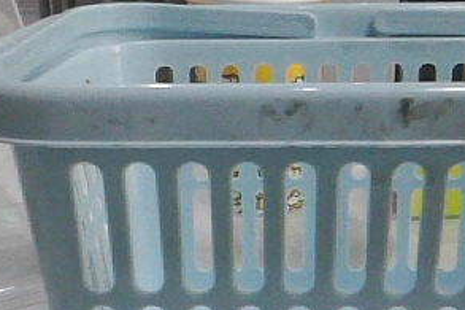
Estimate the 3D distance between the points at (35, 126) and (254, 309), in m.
0.10
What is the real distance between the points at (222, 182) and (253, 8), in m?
0.21
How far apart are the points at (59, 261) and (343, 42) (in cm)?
23.1
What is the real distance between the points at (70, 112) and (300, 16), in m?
0.23
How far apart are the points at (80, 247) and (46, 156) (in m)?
0.04
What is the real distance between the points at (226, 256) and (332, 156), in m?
0.06
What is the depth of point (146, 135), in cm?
25.0
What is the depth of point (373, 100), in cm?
24.4
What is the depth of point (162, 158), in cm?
27.3
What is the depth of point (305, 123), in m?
0.25
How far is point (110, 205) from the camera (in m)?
0.28
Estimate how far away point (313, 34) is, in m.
0.45
